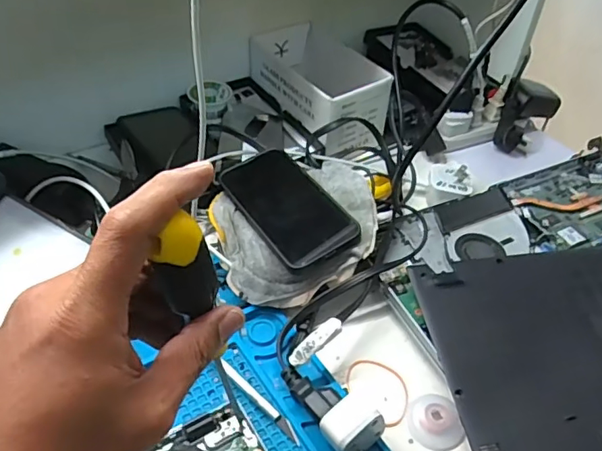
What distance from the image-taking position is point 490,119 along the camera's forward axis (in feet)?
2.213

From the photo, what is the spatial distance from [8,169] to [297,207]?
0.991 feet

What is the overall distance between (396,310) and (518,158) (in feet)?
1.064

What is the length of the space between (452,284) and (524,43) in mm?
411

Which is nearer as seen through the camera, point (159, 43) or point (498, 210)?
point (498, 210)

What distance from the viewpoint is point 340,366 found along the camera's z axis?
0.438m

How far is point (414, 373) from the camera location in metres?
0.435

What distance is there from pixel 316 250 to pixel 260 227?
0.057 m

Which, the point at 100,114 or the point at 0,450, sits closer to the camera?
the point at 0,450

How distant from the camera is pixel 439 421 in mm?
400

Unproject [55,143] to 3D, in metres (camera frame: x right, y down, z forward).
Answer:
(-0.286, -0.095, 0.608)

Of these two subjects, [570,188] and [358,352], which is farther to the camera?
[570,188]

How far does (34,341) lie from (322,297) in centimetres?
28.0

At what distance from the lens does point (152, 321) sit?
29.0cm

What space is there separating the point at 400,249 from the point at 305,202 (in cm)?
10.8

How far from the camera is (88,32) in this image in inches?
23.18

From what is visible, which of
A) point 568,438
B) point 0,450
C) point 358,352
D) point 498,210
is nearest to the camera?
point 0,450

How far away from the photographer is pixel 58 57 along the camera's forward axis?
58.6 cm

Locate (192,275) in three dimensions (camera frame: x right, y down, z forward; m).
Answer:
(-0.054, 0.025, 0.261)

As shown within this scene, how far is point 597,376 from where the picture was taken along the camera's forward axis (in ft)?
1.325

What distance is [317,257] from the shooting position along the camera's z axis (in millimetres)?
442

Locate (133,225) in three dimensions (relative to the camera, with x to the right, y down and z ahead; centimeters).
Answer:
(-6.9, 0.0, 21.6)

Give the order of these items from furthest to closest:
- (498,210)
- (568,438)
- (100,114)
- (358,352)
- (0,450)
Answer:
(100,114) → (498,210) → (358,352) → (568,438) → (0,450)
